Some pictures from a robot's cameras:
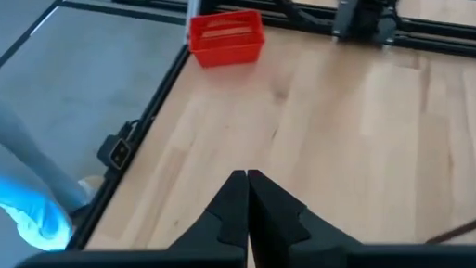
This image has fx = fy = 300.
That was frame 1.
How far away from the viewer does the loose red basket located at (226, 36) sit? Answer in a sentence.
The camera is separated from the loose red basket located at (226, 36) by 0.690 meters.

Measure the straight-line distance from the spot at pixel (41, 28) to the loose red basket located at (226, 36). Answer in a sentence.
The distance from the spot at pixel (41, 28) to the loose red basket located at (226, 36) is 2.222 meters.

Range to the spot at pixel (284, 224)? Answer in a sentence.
The camera sees the spot at pixel (284, 224) at a depth of 0.068 meters.

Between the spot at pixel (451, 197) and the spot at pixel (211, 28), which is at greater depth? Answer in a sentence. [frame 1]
Of the spot at pixel (451, 197) and the spot at pixel (211, 28), the one with the larger depth is the spot at pixel (211, 28).

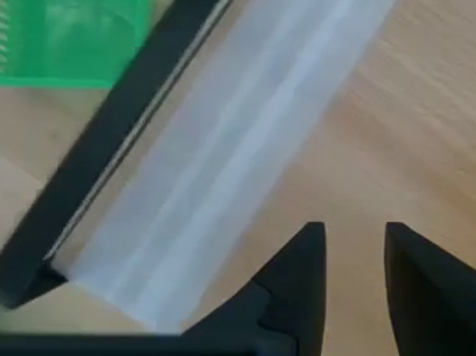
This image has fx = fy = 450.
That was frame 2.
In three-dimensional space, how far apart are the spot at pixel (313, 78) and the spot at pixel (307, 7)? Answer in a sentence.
The straight-line distance between the spot at pixel (313, 78) and the spot at pixel (307, 7) is 0.026 meters.

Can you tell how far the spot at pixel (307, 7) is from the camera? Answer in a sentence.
The depth of the spot at pixel (307, 7) is 0.154 meters.

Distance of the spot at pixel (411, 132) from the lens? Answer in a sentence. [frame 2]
The distance between the lens and the spot at pixel (411, 132) is 0.150 meters.

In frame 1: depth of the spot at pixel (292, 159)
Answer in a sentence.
The scene depth at the spot at pixel (292, 159) is 0.531 meters.

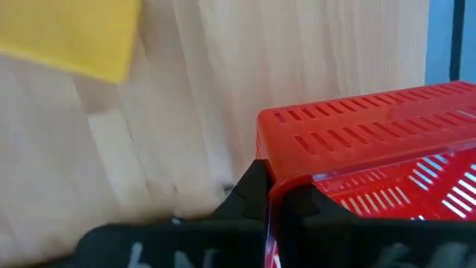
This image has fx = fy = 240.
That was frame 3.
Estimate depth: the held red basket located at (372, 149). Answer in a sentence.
The z-distance from the camera to the held red basket located at (372, 149) is 0.085 meters.

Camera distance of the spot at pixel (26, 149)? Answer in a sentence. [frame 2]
The camera is separated from the spot at pixel (26, 149) by 0.318 meters.

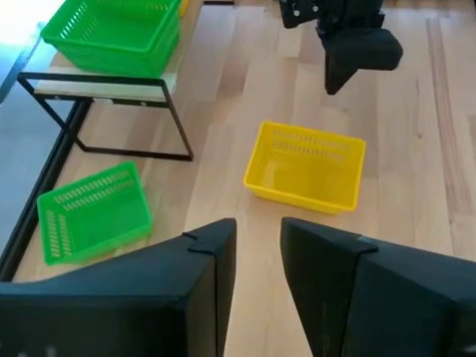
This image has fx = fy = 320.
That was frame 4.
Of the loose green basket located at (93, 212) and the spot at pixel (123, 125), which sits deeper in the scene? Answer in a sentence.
Of the loose green basket located at (93, 212) and the spot at pixel (123, 125), the one sitting further away is the spot at pixel (123, 125).

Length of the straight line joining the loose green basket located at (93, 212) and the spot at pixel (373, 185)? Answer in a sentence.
Measured in 3D, the distance from the loose green basket located at (93, 212) to the spot at pixel (373, 185) is 0.445 meters.

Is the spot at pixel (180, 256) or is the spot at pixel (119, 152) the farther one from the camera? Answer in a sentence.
Comparing how far the spot at pixel (180, 256) and the spot at pixel (119, 152) are from the camera, the farther is the spot at pixel (119, 152).

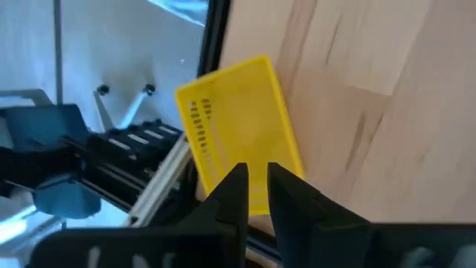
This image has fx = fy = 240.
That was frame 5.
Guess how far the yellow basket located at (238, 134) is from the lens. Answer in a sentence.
Seen from the camera, the yellow basket located at (238, 134) lies at a depth of 0.303 meters.

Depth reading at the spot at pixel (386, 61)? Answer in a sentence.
Looking through the camera, the spot at pixel (386, 61) is about 0.226 meters away.

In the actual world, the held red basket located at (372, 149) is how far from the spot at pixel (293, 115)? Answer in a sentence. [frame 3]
From the held red basket located at (372, 149) to the spot at pixel (293, 115) it is 0.037 meters.

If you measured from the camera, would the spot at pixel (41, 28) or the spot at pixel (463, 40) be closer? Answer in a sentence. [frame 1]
Between the spot at pixel (41, 28) and the spot at pixel (463, 40), the one closer to the camera is the spot at pixel (463, 40).

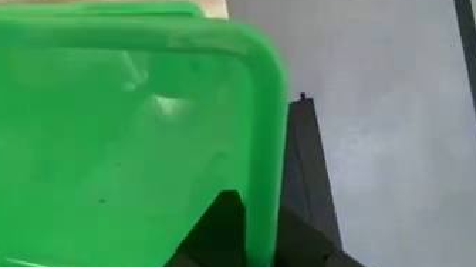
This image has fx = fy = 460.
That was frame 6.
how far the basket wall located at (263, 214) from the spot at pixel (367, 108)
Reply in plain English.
Straight-line distance, the basket wall located at (263, 214) to the spot at pixel (367, 108): 1.457 meters.

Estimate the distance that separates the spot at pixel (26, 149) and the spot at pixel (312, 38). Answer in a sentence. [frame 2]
The distance of the spot at pixel (26, 149) from the spot at pixel (312, 38) is about 0.234 meters.

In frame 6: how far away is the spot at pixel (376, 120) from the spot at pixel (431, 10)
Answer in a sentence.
The distance of the spot at pixel (431, 10) from the spot at pixel (376, 120) is about 0.424 meters.

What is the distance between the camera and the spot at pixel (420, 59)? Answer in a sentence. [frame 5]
From the lens, the spot at pixel (420, 59) is about 0.214 meters away.

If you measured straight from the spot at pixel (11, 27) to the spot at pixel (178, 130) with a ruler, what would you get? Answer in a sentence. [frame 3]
Going straight from the spot at pixel (11, 27) to the spot at pixel (178, 130) covers 0.214 meters.

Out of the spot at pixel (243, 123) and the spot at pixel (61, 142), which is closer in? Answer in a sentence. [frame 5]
Of the spot at pixel (243, 123) and the spot at pixel (61, 142), the camera is closer to the spot at pixel (243, 123).

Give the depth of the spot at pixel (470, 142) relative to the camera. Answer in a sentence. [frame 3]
Relative to the camera, the spot at pixel (470, 142) sits at a depth of 0.086 meters.

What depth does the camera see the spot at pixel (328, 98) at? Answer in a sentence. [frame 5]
The spot at pixel (328, 98) is at a depth of 0.256 meters.

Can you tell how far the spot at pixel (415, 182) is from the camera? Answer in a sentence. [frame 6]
The camera sees the spot at pixel (415, 182) at a depth of 1.552 meters.

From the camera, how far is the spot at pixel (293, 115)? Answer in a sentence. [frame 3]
Looking through the camera, the spot at pixel (293, 115) is about 0.112 meters away.

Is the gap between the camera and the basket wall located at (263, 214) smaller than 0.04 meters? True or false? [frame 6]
false

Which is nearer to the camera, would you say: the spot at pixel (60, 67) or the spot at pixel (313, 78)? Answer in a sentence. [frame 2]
Measured from the camera, the closer of the spot at pixel (60, 67) and the spot at pixel (313, 78) is the spot at pixel (313, 78).

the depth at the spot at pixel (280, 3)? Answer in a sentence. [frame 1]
The distance from the camera to the spot at pixel (280, 3) is 0.672 meters.

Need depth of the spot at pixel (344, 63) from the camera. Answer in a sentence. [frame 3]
From the look of it, the spot at pixel (344, 63) is 0.371 meters from the camera.

